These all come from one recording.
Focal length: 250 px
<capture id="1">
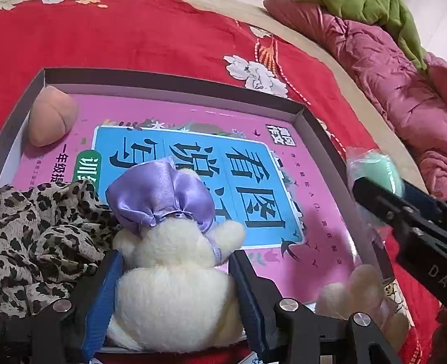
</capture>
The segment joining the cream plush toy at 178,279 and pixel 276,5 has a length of 1.05 meters.
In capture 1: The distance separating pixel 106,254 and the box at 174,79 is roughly 0.19 meters.
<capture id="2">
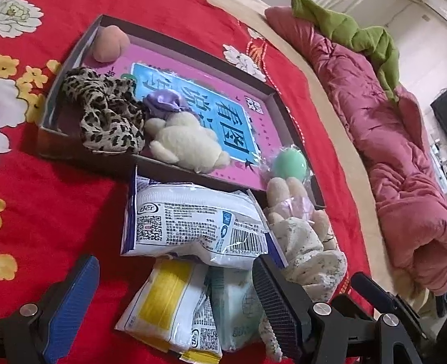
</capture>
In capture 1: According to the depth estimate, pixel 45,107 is 0.14 meters from the camera.
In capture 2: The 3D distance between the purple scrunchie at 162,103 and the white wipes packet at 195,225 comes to 0.12 meters.
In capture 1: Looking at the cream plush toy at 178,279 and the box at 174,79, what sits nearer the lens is the cream plush toy.
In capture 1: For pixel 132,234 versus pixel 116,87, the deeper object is pixel 116,87.
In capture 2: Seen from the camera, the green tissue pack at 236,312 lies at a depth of 0.16 meters.
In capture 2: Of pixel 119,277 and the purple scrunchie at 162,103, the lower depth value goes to pixel 119,277.
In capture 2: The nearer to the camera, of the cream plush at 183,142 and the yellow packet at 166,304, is the yellow packet.
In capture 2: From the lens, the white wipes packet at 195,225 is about 0.14 meters away.
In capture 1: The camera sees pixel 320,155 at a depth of 0.27 meters.
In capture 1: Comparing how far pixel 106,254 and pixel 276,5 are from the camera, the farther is pixel 276,5.
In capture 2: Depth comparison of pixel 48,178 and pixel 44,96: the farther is pixel 44,96.
